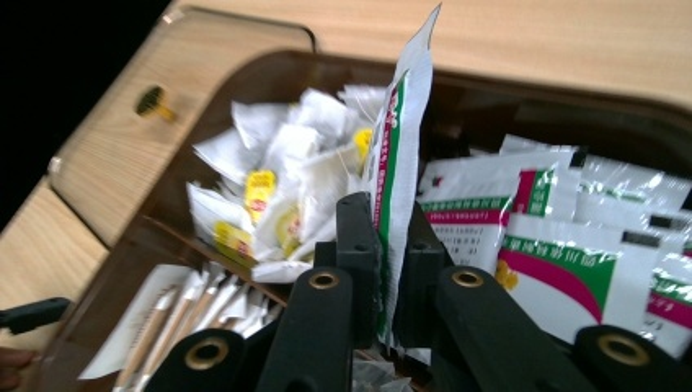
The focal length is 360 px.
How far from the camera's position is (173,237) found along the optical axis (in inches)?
8.60

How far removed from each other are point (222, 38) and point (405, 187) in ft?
1.13

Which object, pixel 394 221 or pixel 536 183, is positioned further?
pixel 536 183

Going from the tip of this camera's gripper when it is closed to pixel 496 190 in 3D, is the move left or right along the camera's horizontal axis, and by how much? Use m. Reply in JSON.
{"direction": "right", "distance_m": 0.056}

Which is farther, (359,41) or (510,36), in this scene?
(359,41)

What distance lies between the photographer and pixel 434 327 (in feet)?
0.26

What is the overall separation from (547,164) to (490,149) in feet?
0.15

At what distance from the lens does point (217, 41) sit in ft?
1.17

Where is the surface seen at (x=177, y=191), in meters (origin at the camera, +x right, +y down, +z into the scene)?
(-0.102, -0.002, 0.215)

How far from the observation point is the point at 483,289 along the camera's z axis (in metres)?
0.07

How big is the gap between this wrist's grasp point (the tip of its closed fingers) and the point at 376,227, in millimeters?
22

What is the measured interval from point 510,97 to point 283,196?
11.3cm

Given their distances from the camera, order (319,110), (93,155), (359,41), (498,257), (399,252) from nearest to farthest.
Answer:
(399,252) < (498,257) < (319,110) < (359,41) < (93,155)

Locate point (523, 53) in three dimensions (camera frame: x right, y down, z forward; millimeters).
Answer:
(112, -90, 222)

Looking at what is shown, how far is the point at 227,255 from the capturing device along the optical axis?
0.20 m

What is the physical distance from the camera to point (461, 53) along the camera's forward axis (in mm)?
240

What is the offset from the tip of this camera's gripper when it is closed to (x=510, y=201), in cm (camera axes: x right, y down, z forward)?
(5.8, -0.4, 3.2)

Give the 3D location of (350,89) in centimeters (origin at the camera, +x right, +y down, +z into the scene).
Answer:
(0.3, -6.1, 20.4)

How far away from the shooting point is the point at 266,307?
0.18m

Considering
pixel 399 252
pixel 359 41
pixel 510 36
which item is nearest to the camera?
pixel 399 252

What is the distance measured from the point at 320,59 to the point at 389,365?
0.530ft

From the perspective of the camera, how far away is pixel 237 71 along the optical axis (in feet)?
0.73

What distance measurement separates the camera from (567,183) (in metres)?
0.14

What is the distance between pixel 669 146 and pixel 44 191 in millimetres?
496

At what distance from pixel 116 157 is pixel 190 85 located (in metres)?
0.10

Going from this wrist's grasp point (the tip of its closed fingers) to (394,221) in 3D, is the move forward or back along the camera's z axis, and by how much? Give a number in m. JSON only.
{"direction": "back", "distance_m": 0.029}
